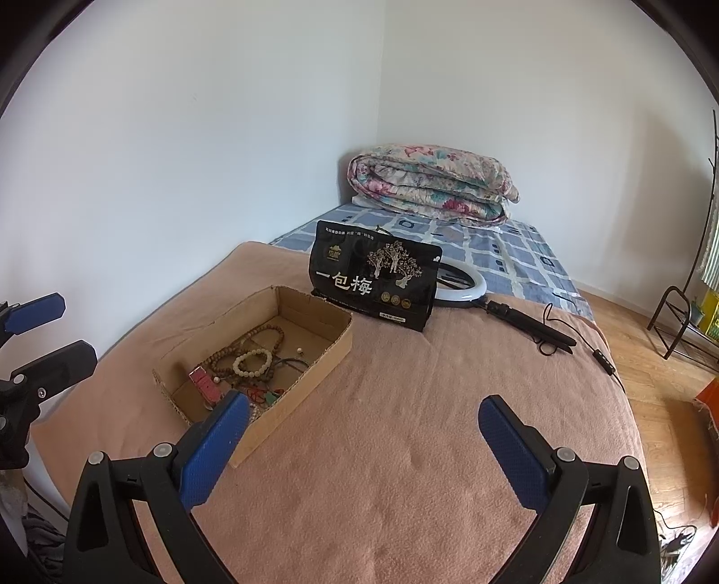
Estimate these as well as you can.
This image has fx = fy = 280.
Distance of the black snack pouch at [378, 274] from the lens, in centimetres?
Roughly 47.8 cm.
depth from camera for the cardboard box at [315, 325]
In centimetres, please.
Roughly 44.6 cm.
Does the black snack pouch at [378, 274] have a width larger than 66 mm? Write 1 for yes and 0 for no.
1
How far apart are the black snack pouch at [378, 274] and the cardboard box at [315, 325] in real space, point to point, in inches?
Roughly 5.5 in.
